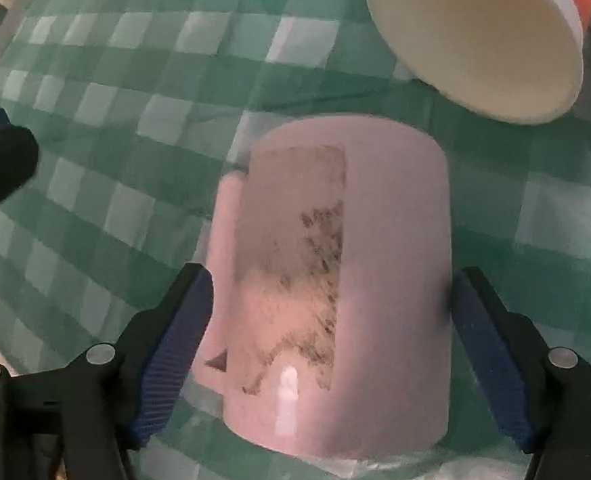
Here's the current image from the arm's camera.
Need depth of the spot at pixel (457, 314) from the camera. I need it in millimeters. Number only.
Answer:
110
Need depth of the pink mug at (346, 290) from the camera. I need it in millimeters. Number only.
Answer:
104
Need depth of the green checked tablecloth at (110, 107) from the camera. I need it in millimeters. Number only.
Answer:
245
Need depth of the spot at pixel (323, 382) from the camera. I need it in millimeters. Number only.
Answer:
102
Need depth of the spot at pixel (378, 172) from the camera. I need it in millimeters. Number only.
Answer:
109
